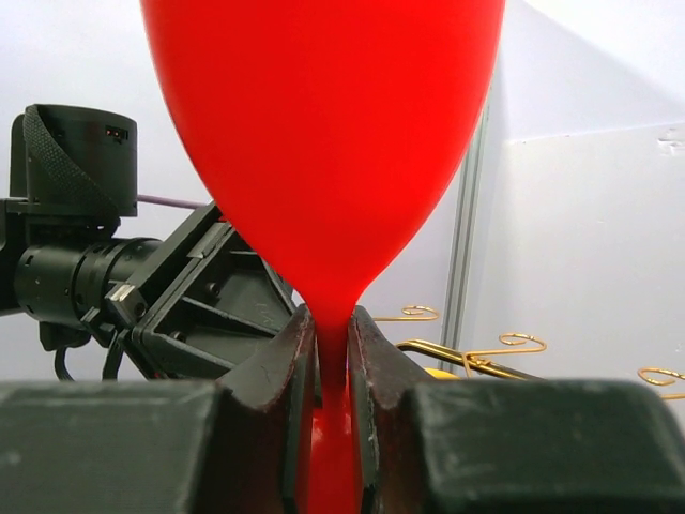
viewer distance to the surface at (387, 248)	10.1 centimeters.
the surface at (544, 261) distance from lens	72.7 centimeters.
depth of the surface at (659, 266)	55.9 centimeters.
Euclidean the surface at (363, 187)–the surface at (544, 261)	73.1 centimeters.
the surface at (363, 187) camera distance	8.8 centimeters.
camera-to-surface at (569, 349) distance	67.6 centimeters.
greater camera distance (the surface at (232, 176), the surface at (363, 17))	The surface at (232, 176).
